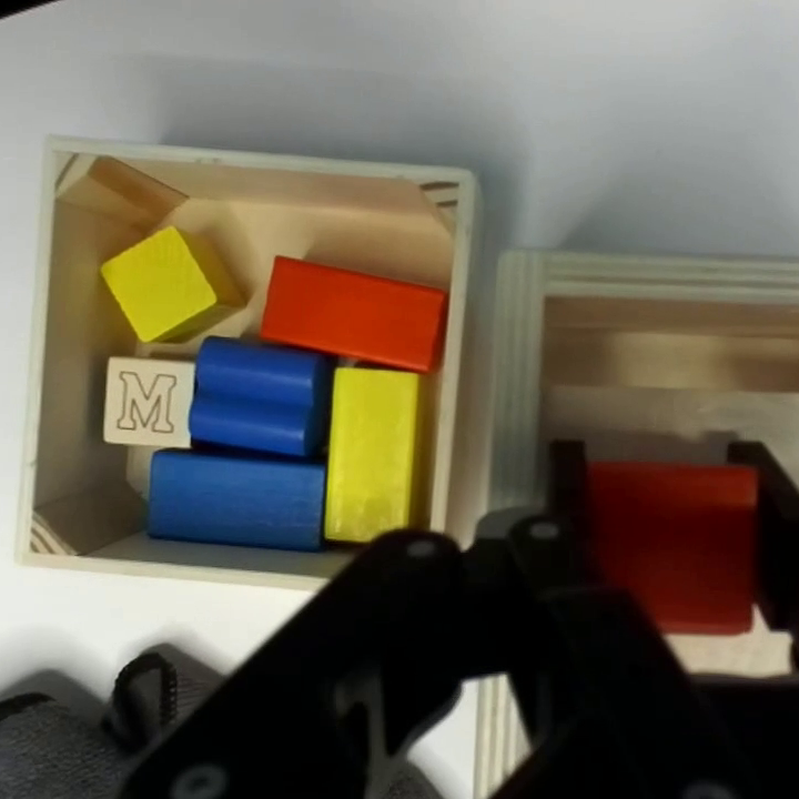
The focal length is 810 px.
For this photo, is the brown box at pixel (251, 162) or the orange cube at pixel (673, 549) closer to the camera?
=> orange cube
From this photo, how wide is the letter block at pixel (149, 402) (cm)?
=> 3.0
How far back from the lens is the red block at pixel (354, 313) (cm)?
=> 27.8
